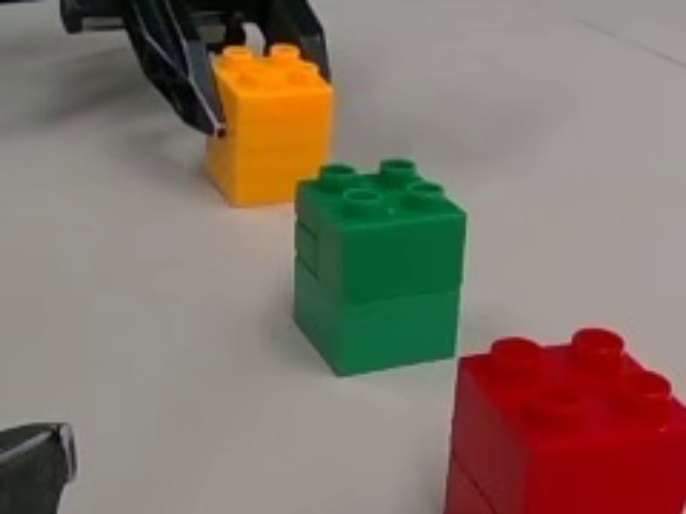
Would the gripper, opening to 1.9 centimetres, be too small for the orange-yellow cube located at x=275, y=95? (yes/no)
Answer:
Yes.
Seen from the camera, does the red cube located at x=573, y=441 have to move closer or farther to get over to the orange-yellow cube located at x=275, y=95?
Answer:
Farther.
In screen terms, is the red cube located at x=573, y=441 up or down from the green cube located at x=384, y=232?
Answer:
Down.
